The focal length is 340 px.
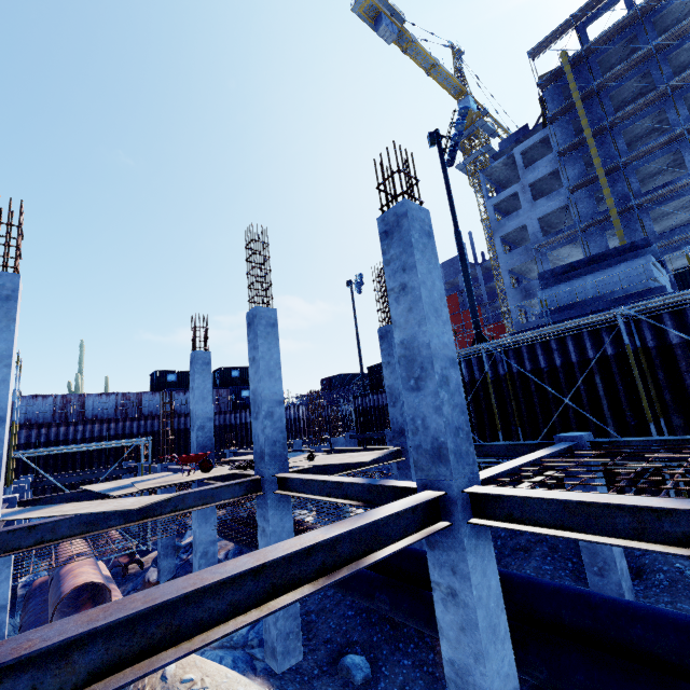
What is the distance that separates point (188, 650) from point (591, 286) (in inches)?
661

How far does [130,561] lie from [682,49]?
5239 centimetres

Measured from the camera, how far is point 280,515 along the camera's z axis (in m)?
7.93

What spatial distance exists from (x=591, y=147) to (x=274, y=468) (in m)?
37.7

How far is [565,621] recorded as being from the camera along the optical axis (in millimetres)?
5301

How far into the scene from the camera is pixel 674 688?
4.30 meters

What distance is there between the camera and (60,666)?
2.01m

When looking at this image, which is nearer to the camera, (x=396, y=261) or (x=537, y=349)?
(x=396, y=261)

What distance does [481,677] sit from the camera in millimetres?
3893

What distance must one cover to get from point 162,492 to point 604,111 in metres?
44.9

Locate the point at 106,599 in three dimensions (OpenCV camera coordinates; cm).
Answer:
(-669, 715, 967)

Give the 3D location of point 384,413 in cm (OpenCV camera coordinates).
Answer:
(330, 574, 2892)

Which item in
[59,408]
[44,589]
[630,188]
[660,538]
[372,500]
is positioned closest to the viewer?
[660,538]

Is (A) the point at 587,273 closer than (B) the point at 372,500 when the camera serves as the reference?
No

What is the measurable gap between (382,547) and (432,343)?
254 cm

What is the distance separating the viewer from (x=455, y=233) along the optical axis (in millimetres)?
16125

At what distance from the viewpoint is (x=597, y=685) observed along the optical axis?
4.71 meters

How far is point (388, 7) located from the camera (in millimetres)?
43281

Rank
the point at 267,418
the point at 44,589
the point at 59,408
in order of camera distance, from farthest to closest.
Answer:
the point at 59,408, the point at 44,589, the point at 267,418

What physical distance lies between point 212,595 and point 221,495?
536 cm

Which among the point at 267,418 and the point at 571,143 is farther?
the point at 571,143

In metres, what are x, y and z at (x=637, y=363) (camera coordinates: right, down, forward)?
(8.75, 0.56, 10.31)

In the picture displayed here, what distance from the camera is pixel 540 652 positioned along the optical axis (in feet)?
17.4
